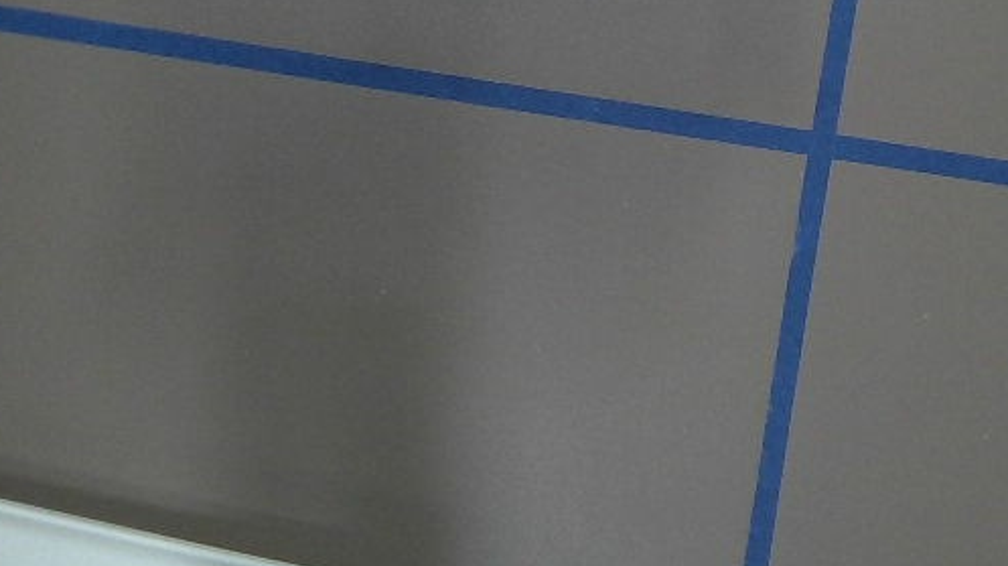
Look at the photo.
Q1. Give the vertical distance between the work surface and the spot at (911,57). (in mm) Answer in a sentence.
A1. Relative to the work surface, the height of the spot at (911,57) is 0 mm.

